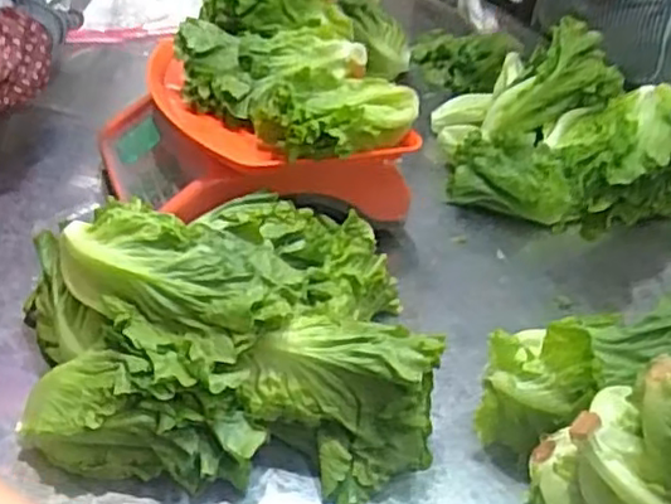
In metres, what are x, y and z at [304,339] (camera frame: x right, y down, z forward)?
(-0.024, 0.065, 0.588)

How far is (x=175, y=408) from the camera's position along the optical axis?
0.537m

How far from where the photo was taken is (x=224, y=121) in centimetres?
80.3

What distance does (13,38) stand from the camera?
2.820ft

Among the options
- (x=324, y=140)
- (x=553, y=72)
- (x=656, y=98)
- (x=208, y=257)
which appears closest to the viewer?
(x=208, y=257)

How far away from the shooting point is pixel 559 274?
881mm

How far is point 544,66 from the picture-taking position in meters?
0.960

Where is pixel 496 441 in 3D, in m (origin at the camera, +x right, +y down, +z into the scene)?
(0.126, 0.151, 0.640)

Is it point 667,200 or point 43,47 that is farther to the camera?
point 43,47

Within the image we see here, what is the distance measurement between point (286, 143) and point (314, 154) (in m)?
0.028

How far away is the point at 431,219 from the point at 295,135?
286 millimetres

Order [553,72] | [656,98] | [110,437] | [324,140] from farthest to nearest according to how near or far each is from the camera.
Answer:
[553,72], [656,98], [324,140], [110,437]

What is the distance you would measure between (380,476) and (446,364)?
17.0 centimetres

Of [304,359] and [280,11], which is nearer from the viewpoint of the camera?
[304,359]

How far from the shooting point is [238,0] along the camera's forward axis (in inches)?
33.17

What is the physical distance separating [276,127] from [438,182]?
33.0 cm

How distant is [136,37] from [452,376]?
2.784ft

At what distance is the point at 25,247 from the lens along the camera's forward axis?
2.608 ft

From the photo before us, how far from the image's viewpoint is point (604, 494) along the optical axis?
20.44 inches

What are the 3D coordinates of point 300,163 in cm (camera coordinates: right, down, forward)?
(-3.5, -8.2, 75.5)

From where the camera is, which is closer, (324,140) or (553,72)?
(324,140)

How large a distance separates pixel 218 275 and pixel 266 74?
0.934 feet

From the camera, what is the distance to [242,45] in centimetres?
83.0
